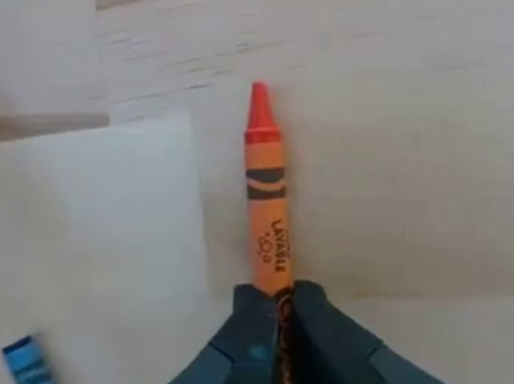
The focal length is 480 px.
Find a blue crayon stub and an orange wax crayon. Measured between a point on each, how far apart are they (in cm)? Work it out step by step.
Blue crayon stub: at (28, 368), depth ~ 13.1 cm
Orange wax crayon: at (266, 239), depth ~ 10.0 cm
Offset across the image ~ 7.4 cm
Depth offset = 13.1 - 10.0 = 3.1 cm
Distance = sqrt(offset across the image**2 + depth offset**2) = sqrt(7.4**2 + 3.1**2) = 8.0 cm
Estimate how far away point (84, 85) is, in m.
0.114
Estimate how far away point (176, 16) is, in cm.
10.4
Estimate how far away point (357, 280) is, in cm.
10.2
